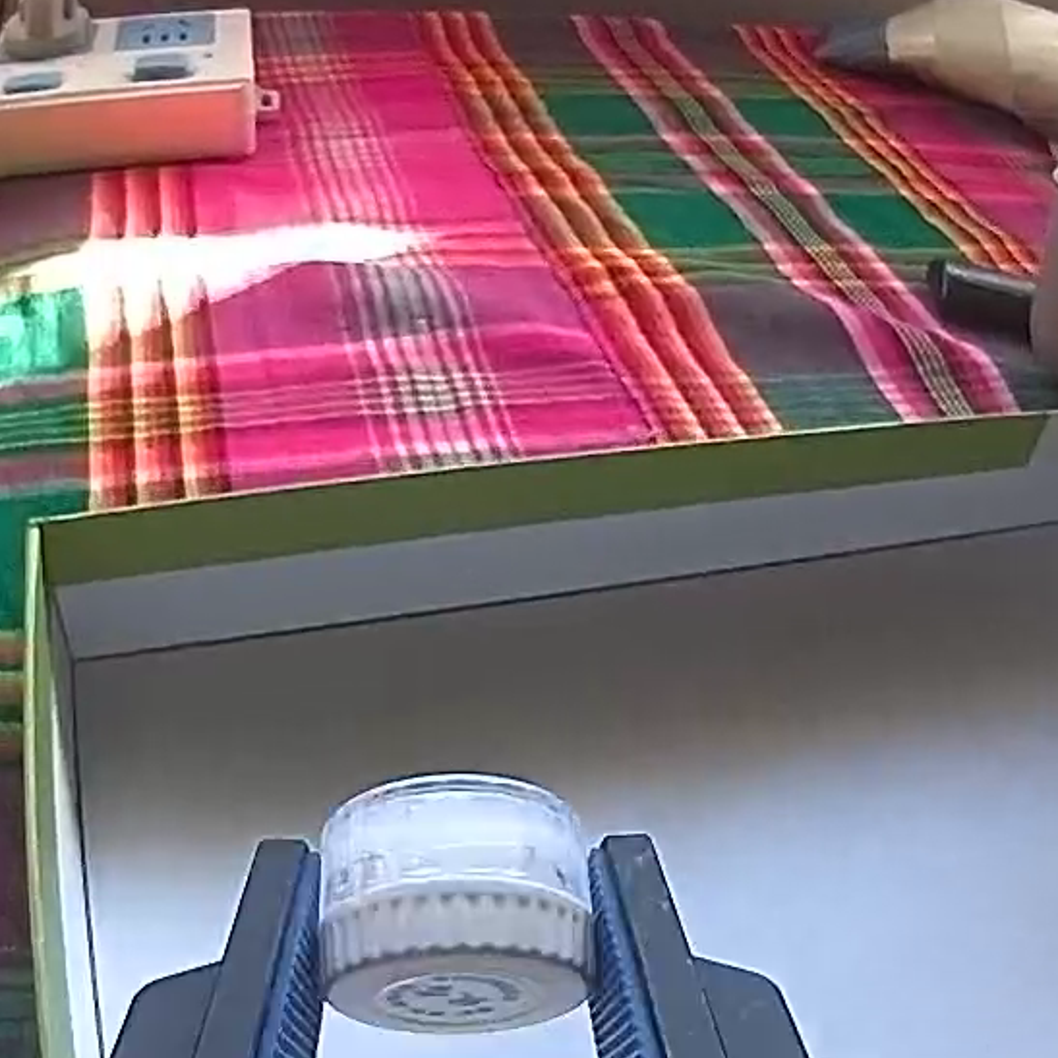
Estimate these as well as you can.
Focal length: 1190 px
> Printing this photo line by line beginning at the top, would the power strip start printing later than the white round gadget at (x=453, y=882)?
No.
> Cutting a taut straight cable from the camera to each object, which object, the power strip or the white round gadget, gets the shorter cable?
The white round gadget.
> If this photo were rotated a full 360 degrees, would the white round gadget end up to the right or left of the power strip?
Right.
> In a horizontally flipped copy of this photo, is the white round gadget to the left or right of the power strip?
Left.
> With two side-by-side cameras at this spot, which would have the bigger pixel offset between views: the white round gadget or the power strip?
The white round gadget.
